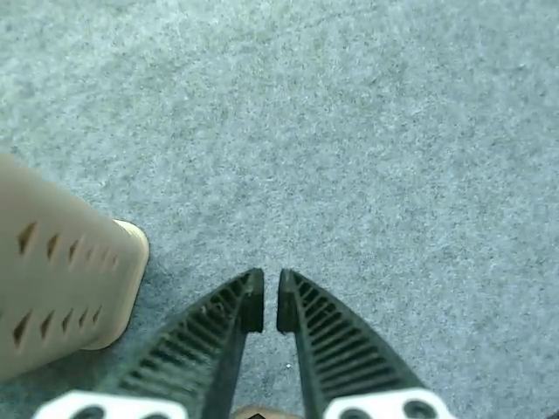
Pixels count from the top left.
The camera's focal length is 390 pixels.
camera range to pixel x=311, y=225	24 centimeters
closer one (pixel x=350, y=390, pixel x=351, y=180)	Pixel x=350, y=390
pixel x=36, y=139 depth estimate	23 centimeters
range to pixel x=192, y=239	23 centimeters
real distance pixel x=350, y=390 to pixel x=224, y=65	22 centimeters
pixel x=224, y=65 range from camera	25 centimeters
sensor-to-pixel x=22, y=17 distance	24 centimeters
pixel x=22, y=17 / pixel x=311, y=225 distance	22 centimeters
